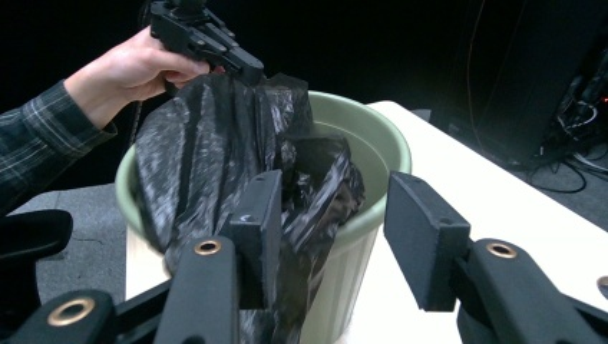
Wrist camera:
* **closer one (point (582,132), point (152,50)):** point (152,50)
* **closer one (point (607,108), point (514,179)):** point (514,179)
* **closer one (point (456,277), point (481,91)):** point (456,277)
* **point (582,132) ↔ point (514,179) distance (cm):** 156.3
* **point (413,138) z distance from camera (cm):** 62.2
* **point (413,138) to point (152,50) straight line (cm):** 48.3
